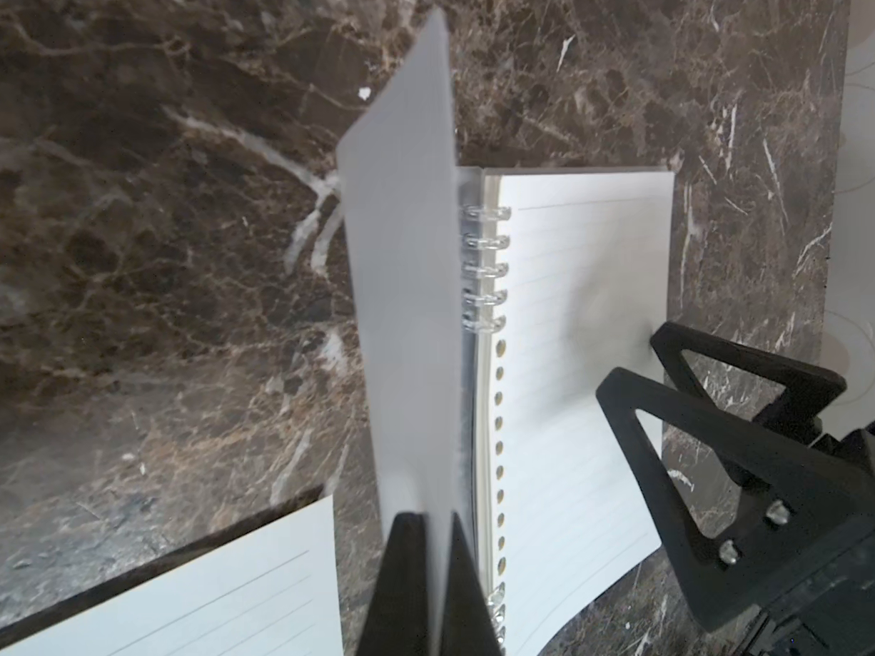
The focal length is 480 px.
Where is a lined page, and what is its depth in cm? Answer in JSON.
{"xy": [586, 282], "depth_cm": 22.2}
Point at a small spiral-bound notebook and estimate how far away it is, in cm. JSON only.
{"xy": [509, 268], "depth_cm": 19.0}
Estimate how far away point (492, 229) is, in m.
0.181
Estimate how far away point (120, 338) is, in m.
0.117
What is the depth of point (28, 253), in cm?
10.5
